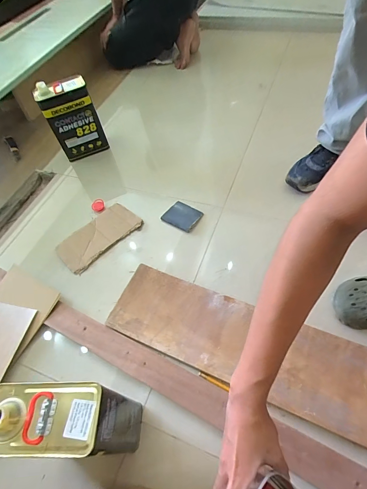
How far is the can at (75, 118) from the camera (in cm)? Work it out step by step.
Edge pixels: (42, 80), (72, 162)
True size ≈ 31.9 cm
Size in the image = √((72 - 42)² + (162 - 80)²) = 87 px
Focal length ≈ 290 px
Depth = focal length · true size / size in the image = 290 · 31.9 / 87 = 106.3 cm
